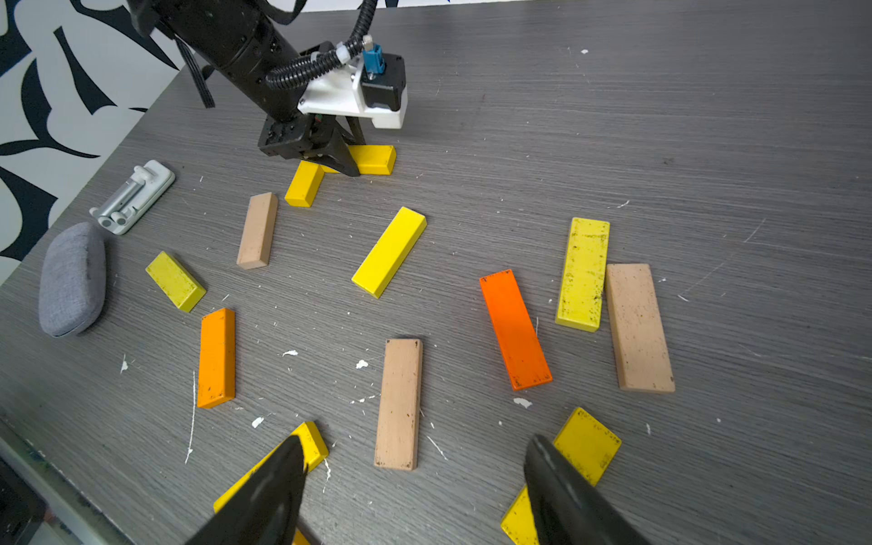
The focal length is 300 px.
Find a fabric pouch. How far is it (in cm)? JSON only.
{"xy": [70, 279], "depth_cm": 37.6}
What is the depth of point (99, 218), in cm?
42.8
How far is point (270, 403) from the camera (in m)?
0.280
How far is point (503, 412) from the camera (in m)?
0.230
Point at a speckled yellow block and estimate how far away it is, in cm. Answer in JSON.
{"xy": [582, 273], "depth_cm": 24.3}
